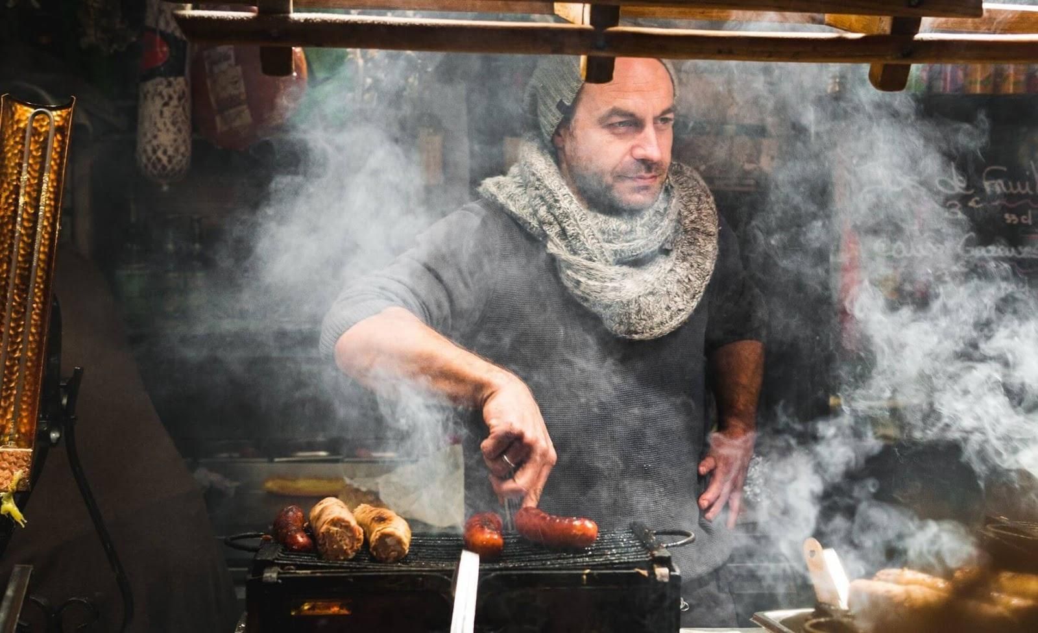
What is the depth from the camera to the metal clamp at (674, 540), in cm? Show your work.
Edge pixels: (654, 538), (696, 536)
Physical span parallel to the image plane ≈ 15.8 cm
Span in the image = √((696 - 654)² + (538 - 536)²) = 42 px
Focal length ≈ 830 px
Distance from the camera = focal length × physical span / span in the image = 830 × 15.8 / 42 = 312.2 cm
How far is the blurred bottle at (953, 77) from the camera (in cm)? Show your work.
Edge pixels: (952, 64), (951, 94)
Physical span parallel to the image plane ≈ 14.6 cm
Span in the image = √((952 - 951)² + (94 - 64)²) = 30 px
Distance from the camera = focal length × physical span / span in the image = 830 × 14.6 / 30 = 403.9 cm
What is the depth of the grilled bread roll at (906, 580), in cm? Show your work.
Edge pixels: (875, 573), (950, 584)
Physical span parallel to the image plane ≈ 25.9 cm
Span in the image = √((950 - 875)² + (584 - 573)²) = 76 px
Distance from the camera = focal length × physical span / span in the image = 830 × 25.9 / 76 = 282.9 cm
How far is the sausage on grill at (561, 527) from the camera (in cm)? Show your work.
Edge pixels: (513, 520), (598, 537)
Physical span parallel to the image plane ≈ 31.6 cm
Span in the image = √((598 - 513)² + (537 - 520)²) = 87 px
Distance from the camera = focal length × physical span / span in the image = 830 × 31.6 / 87 = 301.5 cm
